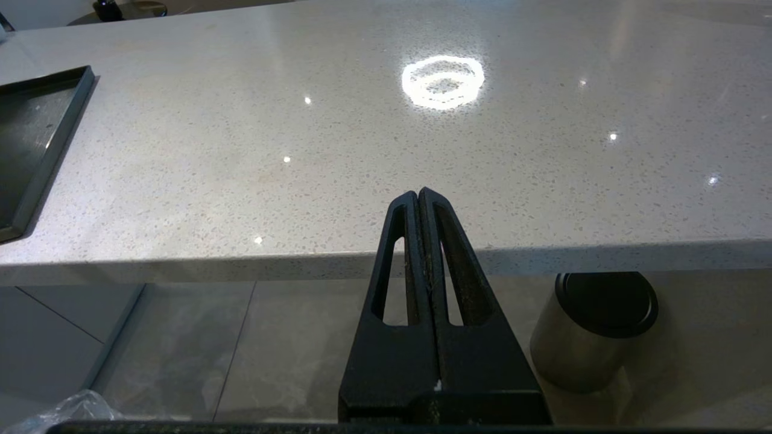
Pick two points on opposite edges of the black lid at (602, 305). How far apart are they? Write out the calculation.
Real size ≈ 19.6 cm
Opposite edges: (562, 306), (657, 304)
Size in pixels = sqrt((657 - 562)^2 + (306 - 304)^2) = 95 px
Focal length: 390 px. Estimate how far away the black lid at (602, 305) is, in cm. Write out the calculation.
Distance from the camera = focal length * real size / size in pixels = 390 * 19.6 / 95 = 80.5 cm
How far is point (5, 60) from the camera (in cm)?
68.9
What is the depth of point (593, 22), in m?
0.54
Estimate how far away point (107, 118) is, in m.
0.51
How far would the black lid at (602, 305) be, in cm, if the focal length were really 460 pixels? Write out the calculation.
Distance from the camera = focal length * real size / size in pixels = 460 * 19.6 / 95 = 94.9 cm
